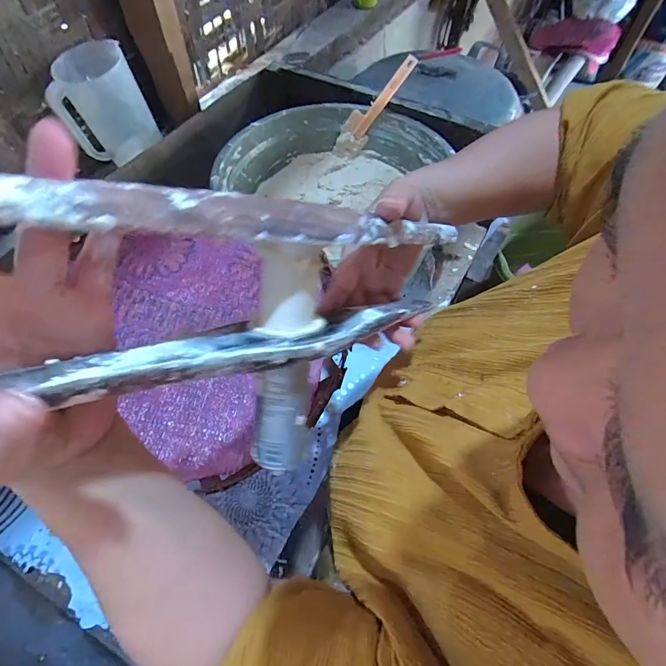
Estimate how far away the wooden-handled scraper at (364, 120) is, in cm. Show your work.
Edges: (408, 55), (341, 157)
True size: about 23.1 cm
Apparent size = sqrt((408 - 341)^2 + (157 - 55)^2) = 122 px
Focal length: about 400 px
Distance from the camera = focal length * true size / apparent size = 400 * 23.1 / 122 = 75.7 cm
